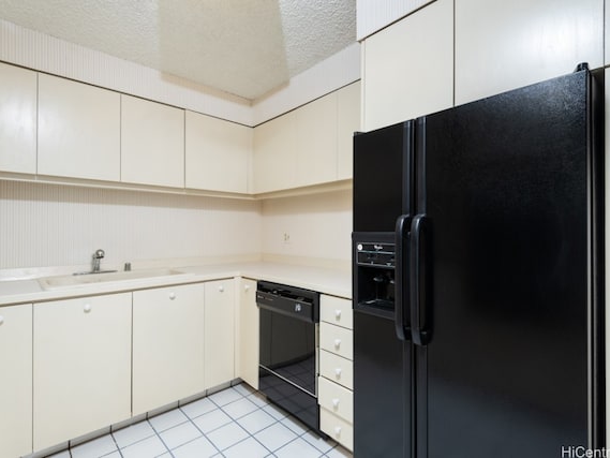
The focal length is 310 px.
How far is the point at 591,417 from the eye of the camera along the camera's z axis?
77 cm

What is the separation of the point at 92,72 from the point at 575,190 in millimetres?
2564

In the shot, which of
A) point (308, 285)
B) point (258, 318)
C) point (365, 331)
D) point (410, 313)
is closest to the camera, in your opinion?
point (410, 313)

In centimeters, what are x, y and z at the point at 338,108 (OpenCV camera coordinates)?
(22, -80, 208)

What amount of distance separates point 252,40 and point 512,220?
1820 mm

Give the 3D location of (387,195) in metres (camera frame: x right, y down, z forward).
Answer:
(0.31, -0.13, 1.19)

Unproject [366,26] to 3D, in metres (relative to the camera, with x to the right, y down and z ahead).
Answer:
(0.29, -0.97, 1.49)

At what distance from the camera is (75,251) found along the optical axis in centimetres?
221

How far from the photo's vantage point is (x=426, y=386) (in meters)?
1.05

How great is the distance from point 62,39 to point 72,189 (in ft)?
3.06

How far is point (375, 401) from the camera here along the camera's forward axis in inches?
48.5

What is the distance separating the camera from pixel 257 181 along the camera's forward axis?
278cm

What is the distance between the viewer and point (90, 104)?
6.62 ft

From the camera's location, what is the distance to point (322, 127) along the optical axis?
2.18 meters

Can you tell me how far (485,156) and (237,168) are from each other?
7.08ft

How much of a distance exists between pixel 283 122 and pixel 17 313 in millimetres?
2014

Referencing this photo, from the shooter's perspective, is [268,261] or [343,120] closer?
[343,120]

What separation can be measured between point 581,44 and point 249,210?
104 inches

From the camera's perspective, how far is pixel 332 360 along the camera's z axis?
5.40ft

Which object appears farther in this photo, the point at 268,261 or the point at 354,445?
the point at 268,261

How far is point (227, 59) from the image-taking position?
2177 millimetres

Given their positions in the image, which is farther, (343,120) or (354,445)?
(343,120)

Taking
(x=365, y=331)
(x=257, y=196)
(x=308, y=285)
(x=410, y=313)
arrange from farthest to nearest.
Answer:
(x=257, y=196) → (x=308, y=285) → (x=365, y=331) → (x=410, y=313)
